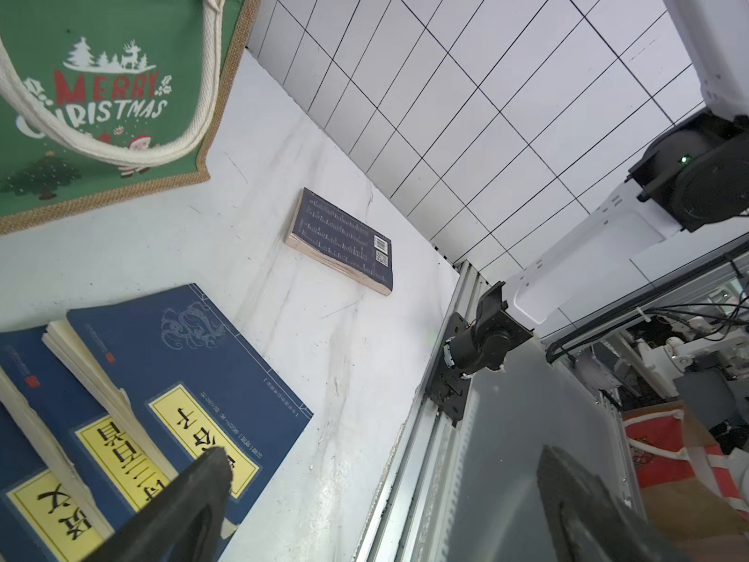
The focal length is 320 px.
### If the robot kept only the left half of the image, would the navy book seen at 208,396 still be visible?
Yes.

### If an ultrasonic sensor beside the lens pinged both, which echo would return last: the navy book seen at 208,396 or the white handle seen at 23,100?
The navy book.

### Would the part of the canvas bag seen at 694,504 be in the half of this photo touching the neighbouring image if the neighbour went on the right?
Yes.

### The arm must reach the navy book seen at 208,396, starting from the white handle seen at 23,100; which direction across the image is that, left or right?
Right.

